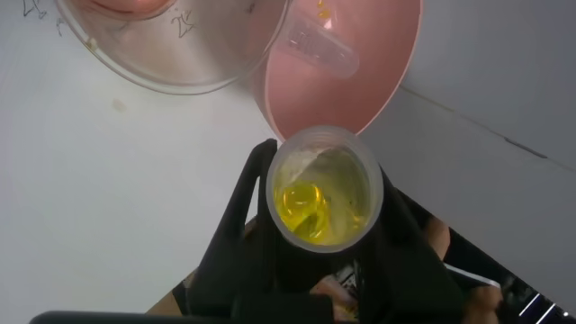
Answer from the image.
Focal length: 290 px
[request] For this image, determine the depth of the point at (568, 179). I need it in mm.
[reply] about 311 millimetres
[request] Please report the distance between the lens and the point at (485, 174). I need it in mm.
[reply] about 413 millimetres
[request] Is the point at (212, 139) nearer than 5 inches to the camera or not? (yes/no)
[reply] no
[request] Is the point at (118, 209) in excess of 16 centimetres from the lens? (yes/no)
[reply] yes
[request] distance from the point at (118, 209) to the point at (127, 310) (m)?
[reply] about 0.157 metres
